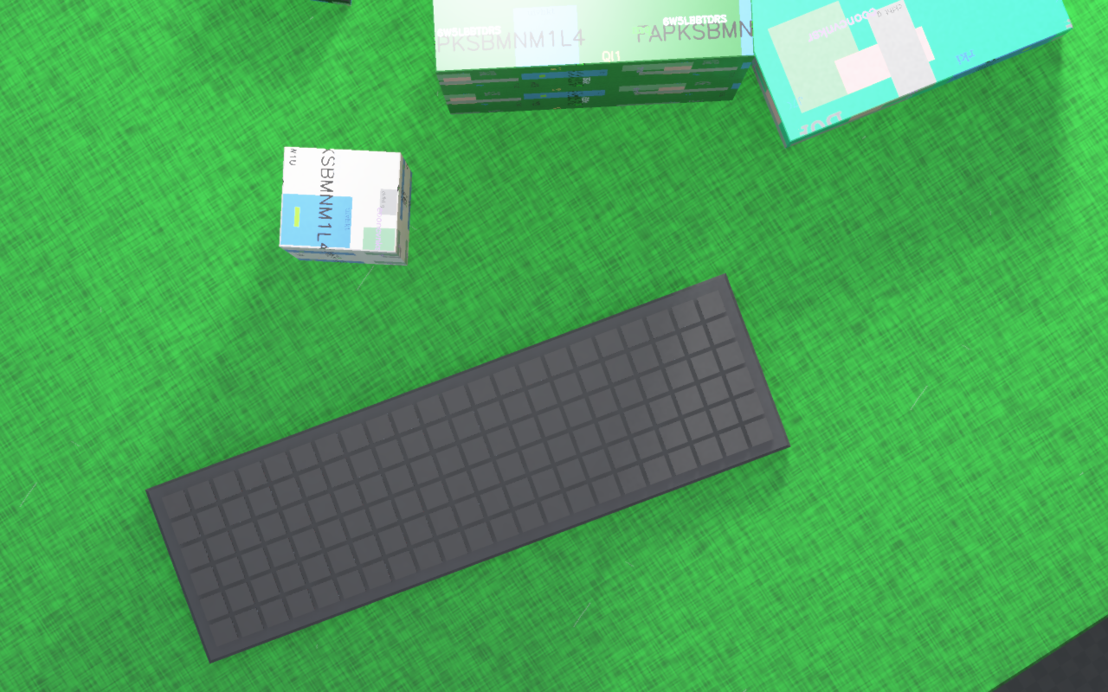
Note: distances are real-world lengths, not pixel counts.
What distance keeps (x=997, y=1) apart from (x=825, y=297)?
0.789 ft

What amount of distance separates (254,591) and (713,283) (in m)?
0.386

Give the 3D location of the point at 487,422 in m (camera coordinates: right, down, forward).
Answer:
(-0.046, 0.054, 2.642)

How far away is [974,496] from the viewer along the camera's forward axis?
265.7cm

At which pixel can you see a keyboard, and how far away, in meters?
(467, 468), 2.644 meters

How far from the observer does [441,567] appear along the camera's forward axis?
264.3cm

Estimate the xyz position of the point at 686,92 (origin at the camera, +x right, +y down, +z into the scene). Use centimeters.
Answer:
(9.0, -17.3, 258.6)

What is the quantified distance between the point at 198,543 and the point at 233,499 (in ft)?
0.128

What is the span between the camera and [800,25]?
8.542 ft

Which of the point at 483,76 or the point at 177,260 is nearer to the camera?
the point at 483,76

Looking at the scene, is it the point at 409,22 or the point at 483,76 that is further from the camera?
the point at 409,22

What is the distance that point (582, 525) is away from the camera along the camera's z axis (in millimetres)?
2657

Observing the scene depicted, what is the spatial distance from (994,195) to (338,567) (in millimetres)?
529

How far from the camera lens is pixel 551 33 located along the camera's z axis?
7.722ft

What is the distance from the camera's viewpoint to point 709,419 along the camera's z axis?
264.5 centimetres

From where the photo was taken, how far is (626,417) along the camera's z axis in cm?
264.2

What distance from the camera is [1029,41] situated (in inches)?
102.48
